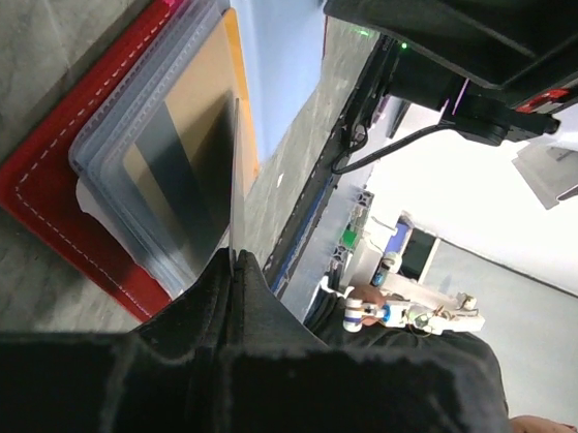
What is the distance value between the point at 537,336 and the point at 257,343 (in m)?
2.988

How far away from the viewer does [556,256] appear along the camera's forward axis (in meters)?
2.334

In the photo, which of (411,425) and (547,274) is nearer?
(411,425)

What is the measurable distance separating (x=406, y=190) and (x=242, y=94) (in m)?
2.281

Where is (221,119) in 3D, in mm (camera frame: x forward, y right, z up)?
(136, -21, 30)

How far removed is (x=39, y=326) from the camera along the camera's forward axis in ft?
0.371

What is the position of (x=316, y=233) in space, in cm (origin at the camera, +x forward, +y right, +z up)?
(51.3, 3.1, -1.9)

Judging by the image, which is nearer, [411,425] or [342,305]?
[411,425]

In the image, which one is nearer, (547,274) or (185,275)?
(185,275)

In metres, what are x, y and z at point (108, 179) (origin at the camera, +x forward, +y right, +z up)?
(0.095, -0.040, 0.008)

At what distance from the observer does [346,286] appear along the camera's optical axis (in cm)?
118.0

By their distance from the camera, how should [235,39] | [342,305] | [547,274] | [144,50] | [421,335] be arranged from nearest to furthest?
[144,50] < [235,39] < [421,335] < [342,305] < [547,274]

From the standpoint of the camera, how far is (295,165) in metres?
0.299

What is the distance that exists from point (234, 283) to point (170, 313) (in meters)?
0.024

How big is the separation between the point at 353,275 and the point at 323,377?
3.722ft

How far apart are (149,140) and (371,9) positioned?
0.364 ft

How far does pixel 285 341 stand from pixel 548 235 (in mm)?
2415

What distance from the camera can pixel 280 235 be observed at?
349mm

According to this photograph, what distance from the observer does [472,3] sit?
162 millimetres

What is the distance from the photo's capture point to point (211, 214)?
0.156 meters

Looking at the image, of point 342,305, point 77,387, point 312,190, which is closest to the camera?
point 77,387

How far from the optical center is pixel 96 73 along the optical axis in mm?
91

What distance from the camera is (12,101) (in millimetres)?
78
